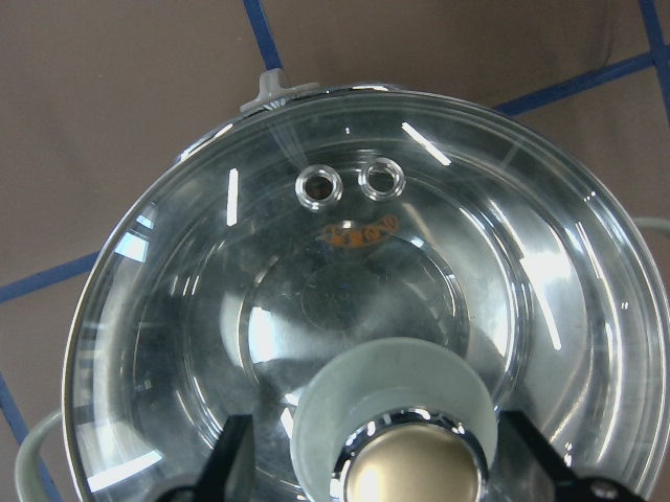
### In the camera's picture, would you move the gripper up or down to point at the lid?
The answer is up.

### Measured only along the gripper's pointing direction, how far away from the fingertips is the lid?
Something like 114 mm.

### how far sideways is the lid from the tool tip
Probably 80 mm left.

